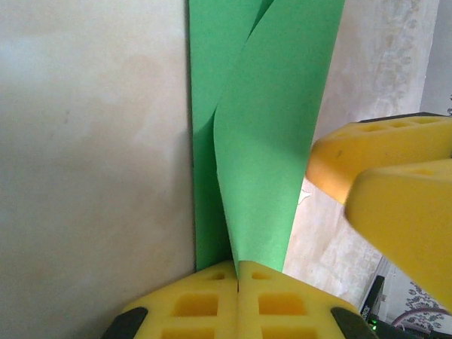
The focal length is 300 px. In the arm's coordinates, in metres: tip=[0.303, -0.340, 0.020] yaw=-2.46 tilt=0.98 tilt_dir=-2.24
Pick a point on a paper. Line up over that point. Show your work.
Paper: at (268, 76)
Going straight down, the gripper lands at: (223, 269)
Gap right in the image ≈ 0.013 m
Gap up in the image ≈ 0.060 m
Image right, in the arm's axes = (cos(yaw), sin(yaw)) = (cos(-2.46), sin(-2.46)) = (-0.777, -0.630)
Image up, in the arm's axes = (-sin(yaw), cos(yaw)) = (0.630, -0.777)
Move = gap right × image right + gap up × image up = 0.013 × (-0.777, -0.630) + 0.060 × (0.630, -0.777) = (0.028, -0.055) m
Goal = tip + move = (0.303, -0.340) + (0.028, -0.055) = (0.331, -0.395) m
Length of the move = √(0.028² + (-0.055)²) = 0.062 m
Lined up before moving (within 0.02 m)? 0.062 ≥ 0.02, so no
